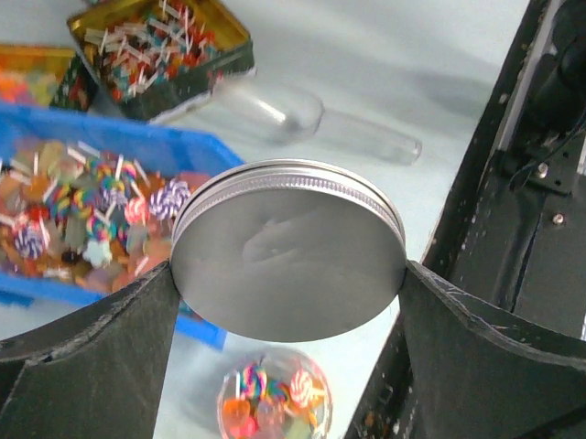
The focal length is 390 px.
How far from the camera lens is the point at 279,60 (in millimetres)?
507

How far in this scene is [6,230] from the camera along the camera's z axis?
322mm

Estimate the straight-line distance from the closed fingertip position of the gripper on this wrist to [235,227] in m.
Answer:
0.037

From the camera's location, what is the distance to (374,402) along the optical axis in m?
0.333

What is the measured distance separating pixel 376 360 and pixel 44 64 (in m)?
0.511

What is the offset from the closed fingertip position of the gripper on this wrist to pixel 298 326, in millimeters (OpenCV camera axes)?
(2, 23, 2)

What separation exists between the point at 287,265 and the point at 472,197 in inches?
13.75

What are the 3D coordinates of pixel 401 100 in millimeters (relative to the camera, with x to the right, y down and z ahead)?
(131, -144, 472)

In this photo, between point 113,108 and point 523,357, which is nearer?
point 523,357

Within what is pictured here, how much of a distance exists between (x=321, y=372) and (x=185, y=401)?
4.64 inches

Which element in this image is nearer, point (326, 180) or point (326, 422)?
point (326, 180)

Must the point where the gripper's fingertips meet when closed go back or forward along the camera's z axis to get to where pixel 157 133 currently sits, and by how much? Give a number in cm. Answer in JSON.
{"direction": "forward", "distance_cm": 17.0}

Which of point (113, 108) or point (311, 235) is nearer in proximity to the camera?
point (311, 235)

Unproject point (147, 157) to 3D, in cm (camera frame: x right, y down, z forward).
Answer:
(-12.8, -5.5, 35.0)

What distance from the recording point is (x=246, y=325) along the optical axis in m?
0.150

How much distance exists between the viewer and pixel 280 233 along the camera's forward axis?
0.122m

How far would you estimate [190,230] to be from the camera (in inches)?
4.78

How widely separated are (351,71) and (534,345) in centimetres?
47.7

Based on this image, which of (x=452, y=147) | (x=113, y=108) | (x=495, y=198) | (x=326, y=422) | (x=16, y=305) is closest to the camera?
(x=326, y=422)

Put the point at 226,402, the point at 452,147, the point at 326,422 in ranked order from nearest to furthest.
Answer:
the point at 226,402
the point at 326,422
the point at 452,147

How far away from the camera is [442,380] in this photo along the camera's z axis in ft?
0.319

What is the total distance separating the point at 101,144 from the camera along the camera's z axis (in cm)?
34.4

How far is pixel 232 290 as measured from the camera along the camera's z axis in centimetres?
13.8

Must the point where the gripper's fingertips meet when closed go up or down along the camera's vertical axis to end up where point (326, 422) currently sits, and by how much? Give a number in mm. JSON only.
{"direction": "down", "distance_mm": 144}

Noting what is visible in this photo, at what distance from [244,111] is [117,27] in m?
0.216

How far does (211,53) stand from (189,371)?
1.251 ft

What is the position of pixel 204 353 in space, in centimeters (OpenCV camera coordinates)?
(-7.8, 11.9, 34.9)
